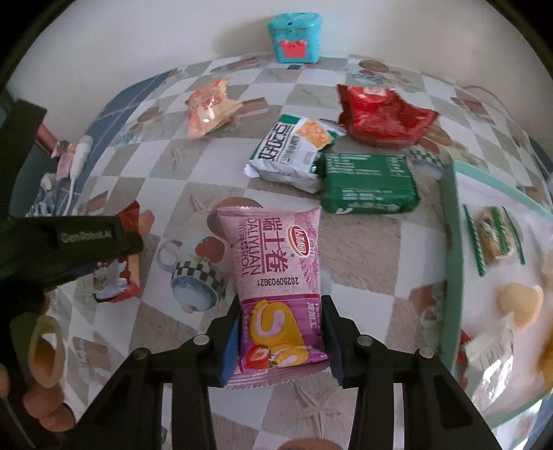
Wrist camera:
The distance from the camera to the orange packet at (207, 107) is 18.0 centimetres.
The distance from the camera to the mint-green tray at (449, 263) is 12.7 centimetres.
Taking the pink Swiss roll packet at (277, 277) as the reference, the white-green cracker packet at (294, 152) is farther away by 6.5 centimetres.
The Euclidean distance from the dark green packet at (366, 183) to the orange packet at (207, 107) measures 17.5 centimetres.
Relative to the camera, the red bag at (380, 114) sits at a depth of 13.6 centimetres.
From where the picture was taken, pixel (390, 408) is about 3.8 centimetres away.
Pixel (389, 103) is at a depth of 12.7 centimetres.
